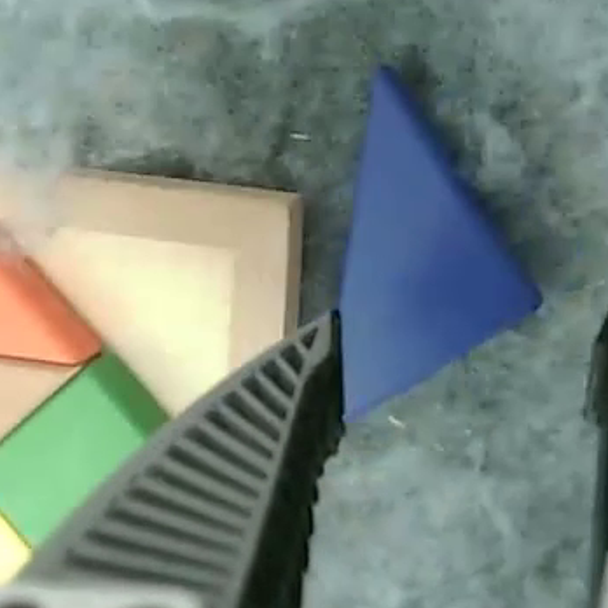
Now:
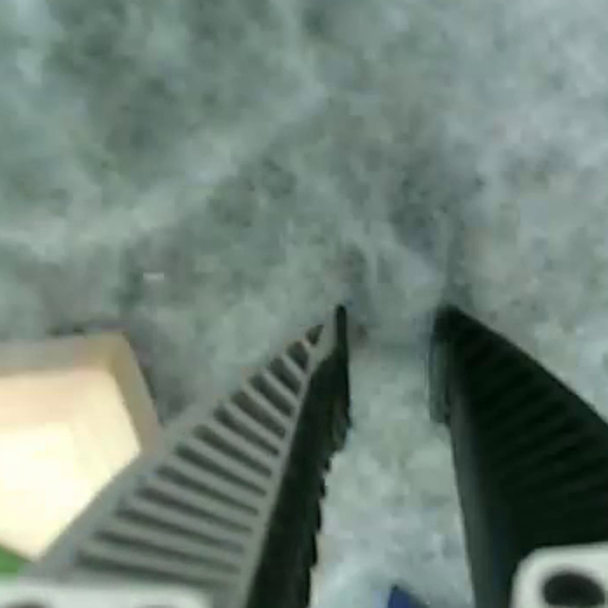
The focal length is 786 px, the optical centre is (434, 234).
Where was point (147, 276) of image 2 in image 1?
[294, 135]
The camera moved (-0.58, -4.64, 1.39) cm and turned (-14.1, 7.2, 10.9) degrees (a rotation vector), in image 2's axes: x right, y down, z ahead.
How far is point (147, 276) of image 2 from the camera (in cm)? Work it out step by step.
Same point in image 1: (294, 135)
Lens distortion: small
Corrected for the turn = (294, 135) rotated by (14.1, -7.2, -10.9) degrees = (140, -36)
Shift in y = -36 - 276 = -312 px
Pixels from centre = -36 - 234 = -270 px
Depth = (focal length * move down - pixels from centre * move ahead) / shift = (786 * (-4.64) - (-270) * 1.39) / (-312) = (-3647.04 - (-375.3)) / (-312) = -3271.74 / (-312) = 10.5 cm
